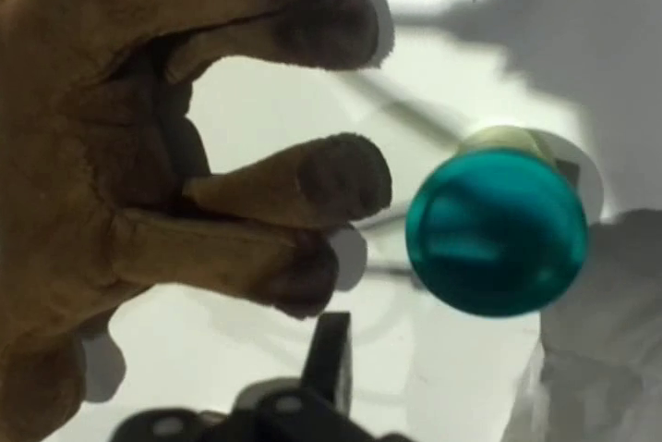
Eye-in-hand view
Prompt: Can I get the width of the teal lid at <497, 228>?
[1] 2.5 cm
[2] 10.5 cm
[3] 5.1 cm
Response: 3

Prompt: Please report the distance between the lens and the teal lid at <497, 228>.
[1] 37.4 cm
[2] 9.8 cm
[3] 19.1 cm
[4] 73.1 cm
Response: 3

